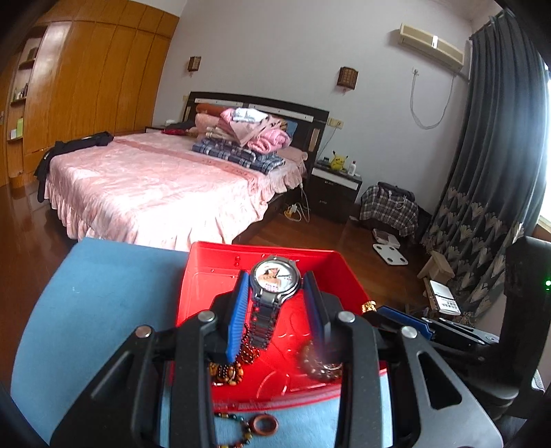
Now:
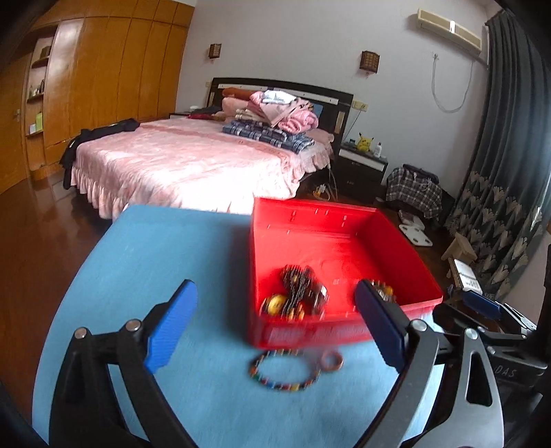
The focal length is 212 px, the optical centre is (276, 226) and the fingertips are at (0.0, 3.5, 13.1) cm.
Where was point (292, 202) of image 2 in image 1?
[235, 246]
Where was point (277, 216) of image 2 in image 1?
[219, 261]
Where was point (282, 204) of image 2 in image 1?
[224, 249]
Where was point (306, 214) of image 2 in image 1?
[251, 258]
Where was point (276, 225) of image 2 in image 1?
[219, 269]
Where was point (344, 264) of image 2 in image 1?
[293, 316]
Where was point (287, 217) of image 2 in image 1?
[231, 262]
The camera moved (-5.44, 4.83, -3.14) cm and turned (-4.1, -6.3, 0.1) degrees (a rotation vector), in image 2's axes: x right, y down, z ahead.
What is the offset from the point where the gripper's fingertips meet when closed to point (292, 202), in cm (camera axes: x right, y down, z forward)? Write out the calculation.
In image 1: (235, 246)
Lens distortion: small
With the camera's turn undone = (235, 246) rotated by (4.1, 6.3, -0.1) degrees = (259, 231)
Parallax in x = 259 - 292 = -33 px
Pixels from centre = 259 - 276 = -17 px
Depth = (focal length * move right - pixels from centre * move ahead) / parallax = (212 * (-5.44) - (-17) * (-3.14)) / (-33) = (-1153.28 - 53.38) / (-33) = -1206.66 / (-33) = 36.6 cm
Right of the camera = (x - centre x) * depth / focal length = (292 - 276) * 36.6 / 212 = 2.8 cm
Down from the camera = (y - centre y) * depth / focal length = (202 - 226) * 36.6 / 212 = -4.1 cm
Offset = (right, down, depth) - fingertips = (2.8, -4.1, 36.6) - (0.0, 3.5, 13.1) = (2.8, -7.6, 23.5) cm
Would the fingertips close on that exact spot? no
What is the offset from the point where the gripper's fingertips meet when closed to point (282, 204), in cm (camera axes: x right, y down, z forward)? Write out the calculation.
In image 1: (224, 249)
Lens distortion: small
With the camera's turn undone = (224, 249) rotated by (4.1, 6.3, -0.1) degrees = (248, 233)
Parallax in x = 248 - 282 = -34 px
Pixels from centre = 248 - 276 = -28 px
Depth = (focal length * move right - pixels from centre * move ahead) / parallax = (212 * (-5.44) - (-28) * (-3.14)) / (-34) = (-1153.28 - 87.92) / (-34) = -1241.2 / (-34) = 36.5 cm
Right of the camera ≈ 0.9 cm
Down from the camera ≈ -3.7 cm
Offset = (right, down, depth) - fingertips = (0.9, -3.7, 36.5) - (0.0, 3.5, 13.1) = (0.9, -7.2, 23.4) cm
Would the fingertips close on that exact spot? no
